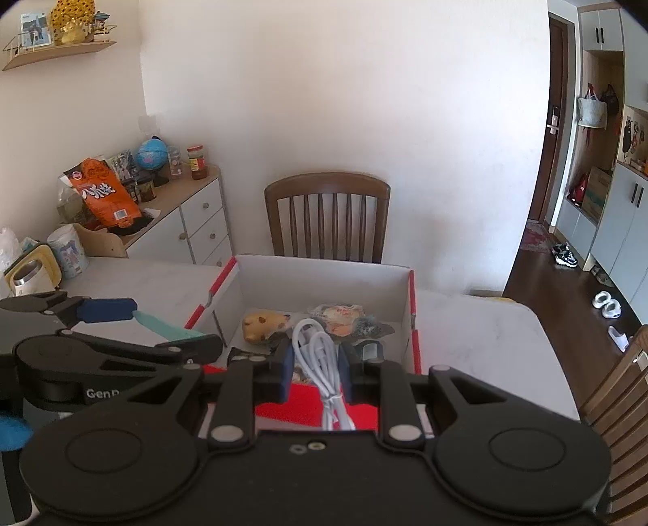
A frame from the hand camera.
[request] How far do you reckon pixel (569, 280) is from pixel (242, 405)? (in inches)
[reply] distance from pixel (569, 280) to pixel (242, 405) is roughly 101.1 inches
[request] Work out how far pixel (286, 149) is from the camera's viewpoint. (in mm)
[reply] Pixel (286, 149) has a depth from the camera of 1064 millimeters.
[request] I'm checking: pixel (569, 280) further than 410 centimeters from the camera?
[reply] no
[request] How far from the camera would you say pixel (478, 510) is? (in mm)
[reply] The depth of pixel (478, 510) is 33 millimeters.
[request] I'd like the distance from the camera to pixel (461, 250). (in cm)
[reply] In this image, the depth of pixel (461, 250) is roughly 116.1 centimeters.
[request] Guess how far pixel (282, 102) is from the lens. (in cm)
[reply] Seen from the camera, pixel (282, 102) lies at a depth of 95.6 centimeters.
